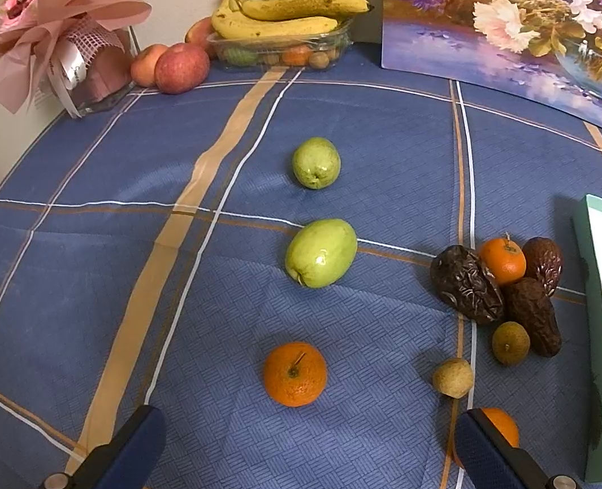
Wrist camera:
Q: Measure how far the point at (81, 143) and the point at (542, 446) are from each other. Use inches. Roughly is fine.
A: It's about 23 inches.
Q: which one closer to camera, the point at (542, 446) or the point at (81, 143)?
A: the point at (542, 446)
Q: Which is nearer to us in this shot, the point at (385, 136) or the point at (185, 484)?
A: The point at (185, 484) is nearer.
Q: Between the point at (317, 369) and the point at (479, 212), how much farther out is the latter, in inches? Roughly is fine.
A: Just about 3 inches.
Q: How far is the point at (317, 400) from where the picture was taken, in inches? Roughly is fine.
A: About 7 inches.
